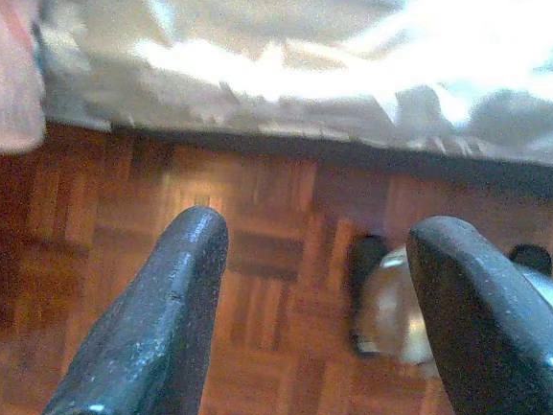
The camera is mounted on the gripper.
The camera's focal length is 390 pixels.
If I'm looking through this camera, how far away is the parquet floor at <268, 222>, in cm? Roughly is fine. Return JSON. Answer: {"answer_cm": 69}
How far is the surface at <521, 17> away from the surface at <35, 298>, in cm? Roughly is fine. Return JSON. Answer: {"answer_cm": 87}
Which lies at a shorter distance from the camera: the surface at <157, 191> or the surface at <521, 17>? Return JSON. Answer: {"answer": "surface at <521, 17>"}
Camera-to-surface at <402, 414> range, in cm? Roughly is fine. Return JSON. Answer: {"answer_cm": 67}
How far is the surface at <172, 171> from me, looking through this camera, in cm? Roughly is fine. Return JSON. Answer: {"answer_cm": 71}
I'd like to know the distance between the parquet floor at <268, 222> and the surface at <402, 414>. Measure in cm. Roughly is fine. Return JSON. Answer: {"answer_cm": 42}
